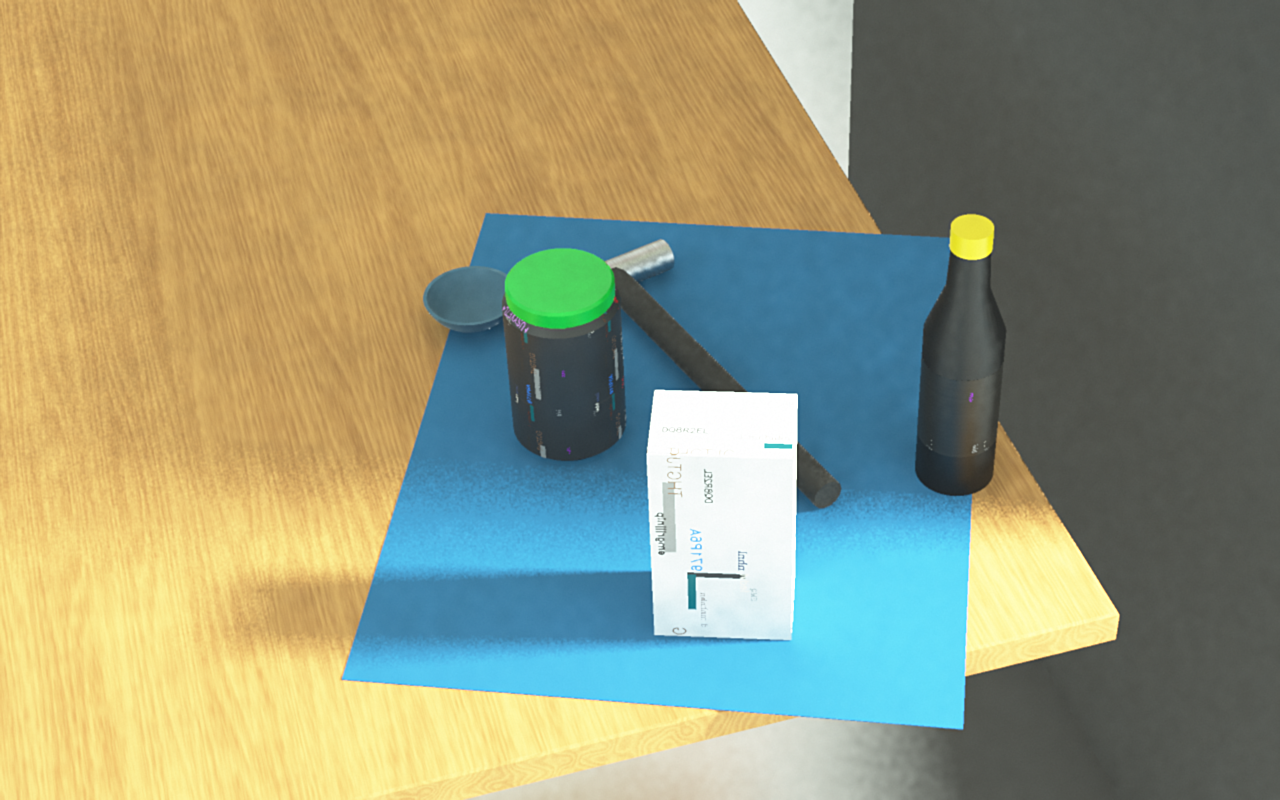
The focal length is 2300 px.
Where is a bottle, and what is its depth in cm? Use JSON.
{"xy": [961, 369], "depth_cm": 166.0}
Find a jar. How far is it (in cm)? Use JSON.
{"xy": [564, 354], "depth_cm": 170.8}
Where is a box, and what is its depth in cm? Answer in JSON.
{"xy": [722, 513], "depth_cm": 155.9}
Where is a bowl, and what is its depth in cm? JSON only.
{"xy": [466, 298], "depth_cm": 193.6}
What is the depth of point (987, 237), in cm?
160.4
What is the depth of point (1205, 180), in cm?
203.4
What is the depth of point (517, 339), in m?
1.716
